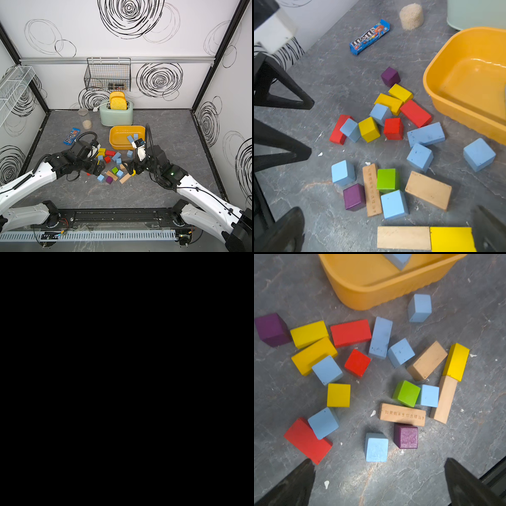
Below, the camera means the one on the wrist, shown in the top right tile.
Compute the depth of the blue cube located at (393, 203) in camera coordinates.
Roughly 246 mm.
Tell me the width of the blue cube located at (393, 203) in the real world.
Roughly 35 mm.
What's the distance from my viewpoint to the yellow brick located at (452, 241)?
Roughly 216 mm.
